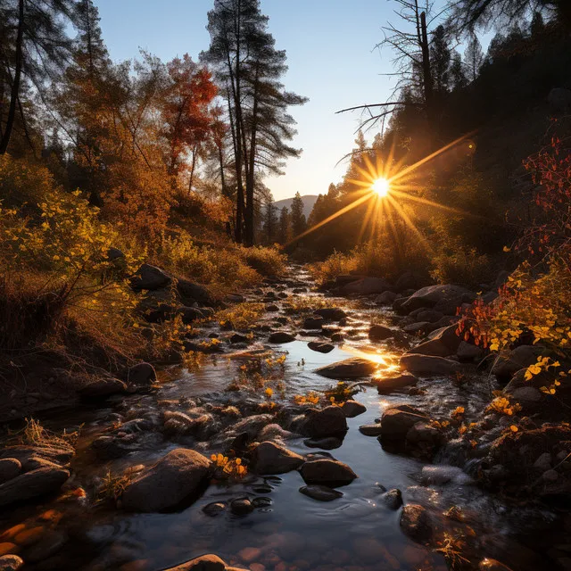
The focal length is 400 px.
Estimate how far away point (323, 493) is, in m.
3.193
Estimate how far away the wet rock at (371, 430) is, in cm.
430.5
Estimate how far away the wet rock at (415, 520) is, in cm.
279.5
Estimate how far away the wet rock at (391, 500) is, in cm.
309.6
